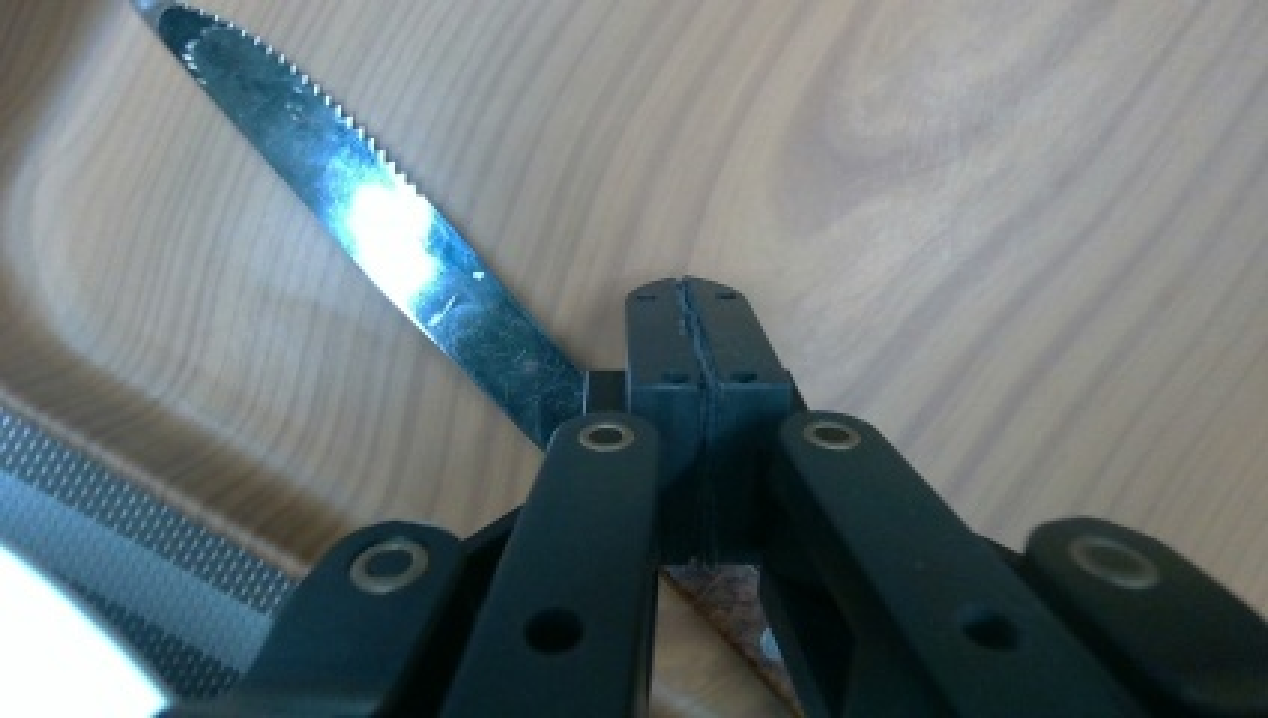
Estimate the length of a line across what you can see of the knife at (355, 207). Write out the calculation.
Actual size ~ 1.5 cm
Opposite edges: (329, 231), (395, 171)
Size in pixels = sqrt((395 - 329)**2 + (231 - 171)**2) = 89 px
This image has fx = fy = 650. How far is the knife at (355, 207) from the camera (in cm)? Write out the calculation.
Distance from the camera = focal length * actual size / size in pixels = 650 * 1.5 / 89 = 11.0 cm
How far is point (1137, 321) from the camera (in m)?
0.113
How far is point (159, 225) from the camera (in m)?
0.106
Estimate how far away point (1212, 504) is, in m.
0.115
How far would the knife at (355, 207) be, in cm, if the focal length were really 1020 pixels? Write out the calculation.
Distance from the camera = focal length * actual size / size in pixels = 1020 * 1.5 / 89 = 17.2 cm
